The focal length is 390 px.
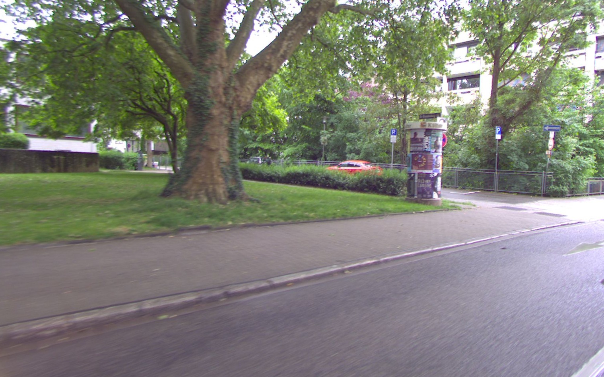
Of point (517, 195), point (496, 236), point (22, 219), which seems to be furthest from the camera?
point (517, 195)

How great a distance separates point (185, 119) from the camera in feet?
32.1

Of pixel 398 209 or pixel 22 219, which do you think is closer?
pixel 22 219

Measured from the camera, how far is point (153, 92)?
944 inches

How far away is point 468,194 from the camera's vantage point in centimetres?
1879

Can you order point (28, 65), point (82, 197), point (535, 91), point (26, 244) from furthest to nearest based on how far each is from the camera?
1. point (535, 91)
2. point (28, 65)
3. point (82, 197)
4. point (26, 244)

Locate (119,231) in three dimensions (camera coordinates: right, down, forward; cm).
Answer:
(-310, 71, 694)

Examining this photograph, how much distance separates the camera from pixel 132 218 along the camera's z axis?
7769 millimetres

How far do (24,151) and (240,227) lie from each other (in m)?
20.3

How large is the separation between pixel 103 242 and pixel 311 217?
4.42 metres

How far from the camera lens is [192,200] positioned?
30.8 ft

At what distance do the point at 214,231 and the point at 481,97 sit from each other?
36455 millimetres

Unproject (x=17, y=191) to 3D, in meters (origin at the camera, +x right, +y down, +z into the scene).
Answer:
(-8.51, 0.07, 12.31)

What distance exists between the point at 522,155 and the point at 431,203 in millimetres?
13074

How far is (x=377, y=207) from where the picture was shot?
1143 centimetres

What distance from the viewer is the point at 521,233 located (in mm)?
9113

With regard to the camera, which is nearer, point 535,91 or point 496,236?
point 496,236

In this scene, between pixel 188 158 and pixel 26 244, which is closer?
pixel 26 244

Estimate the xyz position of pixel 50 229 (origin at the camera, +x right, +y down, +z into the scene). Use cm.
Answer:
(-415, 64, 679)

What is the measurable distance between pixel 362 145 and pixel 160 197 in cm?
2110

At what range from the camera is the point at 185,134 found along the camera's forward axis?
9.88 metres

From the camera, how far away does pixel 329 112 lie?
3415 cm

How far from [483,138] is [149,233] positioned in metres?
19.3
